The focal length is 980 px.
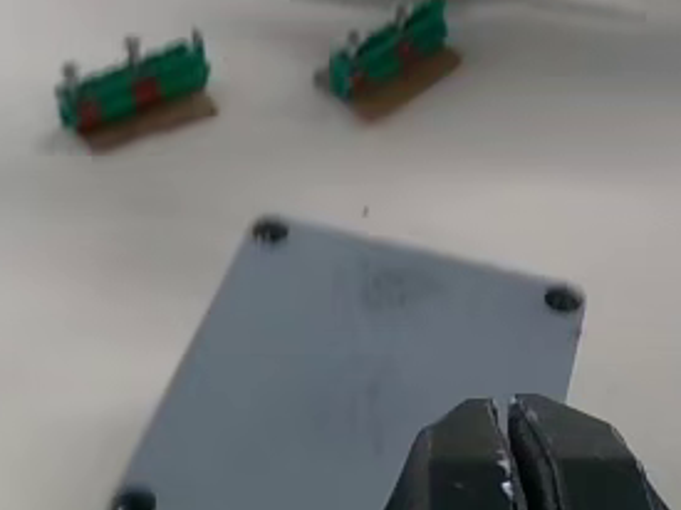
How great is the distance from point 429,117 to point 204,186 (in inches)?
3.00

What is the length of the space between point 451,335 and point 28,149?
175 millimetres

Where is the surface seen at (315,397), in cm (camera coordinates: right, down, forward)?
(-0.5, 2.7, 18.2)

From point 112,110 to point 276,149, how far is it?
50mm

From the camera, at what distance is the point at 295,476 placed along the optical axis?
0.560 ft

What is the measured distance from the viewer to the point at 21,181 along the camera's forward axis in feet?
0.991

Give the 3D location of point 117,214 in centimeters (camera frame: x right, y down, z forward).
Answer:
(-6.5, -1.1, 29.3)

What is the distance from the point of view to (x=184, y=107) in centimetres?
31.9

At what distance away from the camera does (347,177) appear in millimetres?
304

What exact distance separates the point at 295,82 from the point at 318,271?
0.470 feet

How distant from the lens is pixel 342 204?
29.6 centimetres

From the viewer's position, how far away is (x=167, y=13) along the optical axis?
0.356 meters

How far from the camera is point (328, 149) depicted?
0.311 metres

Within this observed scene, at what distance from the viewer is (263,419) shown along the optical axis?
0.179 meters

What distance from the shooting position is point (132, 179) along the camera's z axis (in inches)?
11.92

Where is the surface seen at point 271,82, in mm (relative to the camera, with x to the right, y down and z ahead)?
(-22, -56, 332)

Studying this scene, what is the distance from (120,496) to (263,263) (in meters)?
0.057
